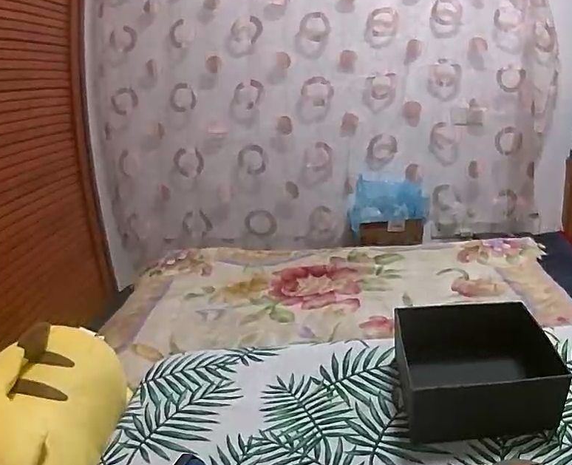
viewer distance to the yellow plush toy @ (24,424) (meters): 0.49
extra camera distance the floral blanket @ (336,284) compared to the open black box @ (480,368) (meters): 0.93
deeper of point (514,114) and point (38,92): point (514,114)
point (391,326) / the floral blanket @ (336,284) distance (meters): 0.31
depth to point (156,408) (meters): 0.41
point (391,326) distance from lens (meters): 1.03
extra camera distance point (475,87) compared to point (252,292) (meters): 0.72
